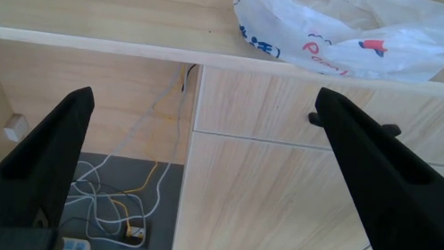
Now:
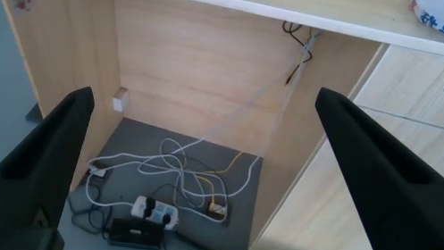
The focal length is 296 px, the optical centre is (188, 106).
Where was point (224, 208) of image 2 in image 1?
[143, 229]
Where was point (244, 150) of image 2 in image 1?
[161, 160]
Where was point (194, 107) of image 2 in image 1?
[98, 125]
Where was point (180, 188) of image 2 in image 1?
[92, 217]
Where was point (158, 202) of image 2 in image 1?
[66, 238]
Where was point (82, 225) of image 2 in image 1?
out of view
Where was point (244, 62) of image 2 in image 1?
[134, 72]
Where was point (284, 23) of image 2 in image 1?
hidden
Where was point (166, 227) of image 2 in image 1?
out of view
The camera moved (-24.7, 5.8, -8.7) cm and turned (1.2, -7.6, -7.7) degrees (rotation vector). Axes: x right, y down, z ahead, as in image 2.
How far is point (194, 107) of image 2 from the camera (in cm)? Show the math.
Same point in image 1: (98, 125)
Lens distortion: small
Corrected for the turn = (98, 125) rotated by (-1.2, 7.6, 7.7) degrees = (137, 121)
Disparity in x = 137 - 194 = -57 px
Pixels from centre = 137 - 188 = -51 px
Depth = (focal length * move right - pixels from centre * move ahead) / disparity = (296 * (-24.7) - (-51) * (-8.7)) / (-57) = (-7311.2 - 443.7) / (-57) = -7754.9 / (-57) = 136.1 cm
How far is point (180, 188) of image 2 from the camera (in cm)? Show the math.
Same point in image 1: (92, 217)
Lens distortion: small
Corrected for the turn = (92, 217) rotated by (-1.2, 7.6, 7.7) degrees = (119, 209)
Disparity in x = 119 - 180 = -61 px
Pixels from centre = 119 - 188 = -69 px
Depth = (focal length * move right - pixels from centre * move ahead) / disparity = (296 * (-24.7) - (-69) * (-8.7)) / (-61) = (-7311.2 - 600.3) / (-61) = -7911.5 / (-61) = 129.7 cm
